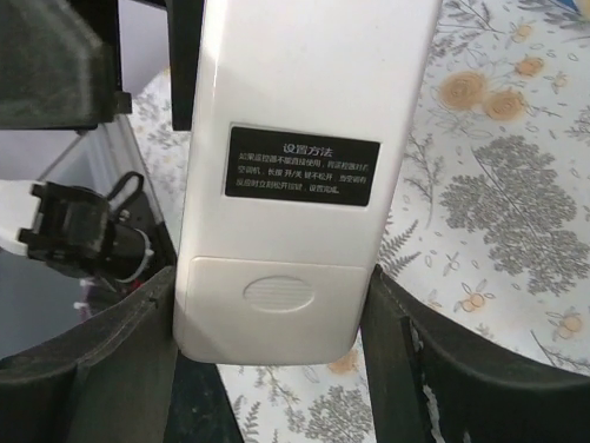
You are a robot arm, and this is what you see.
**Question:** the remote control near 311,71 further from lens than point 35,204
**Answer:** no

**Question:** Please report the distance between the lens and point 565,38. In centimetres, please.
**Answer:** It's about 38.1 centimeters away.

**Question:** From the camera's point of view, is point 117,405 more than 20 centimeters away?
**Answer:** no

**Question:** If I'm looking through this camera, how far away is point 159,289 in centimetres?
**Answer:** I'd say 11.8 centimeters.

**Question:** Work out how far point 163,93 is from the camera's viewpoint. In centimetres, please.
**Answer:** Estimated at 65.6 centimeters.

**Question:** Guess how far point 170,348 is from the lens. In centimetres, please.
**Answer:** The camera is 12.1 centimeters from point 170,348.

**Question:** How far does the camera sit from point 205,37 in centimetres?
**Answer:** Its depth is about 10.0 centimeters.

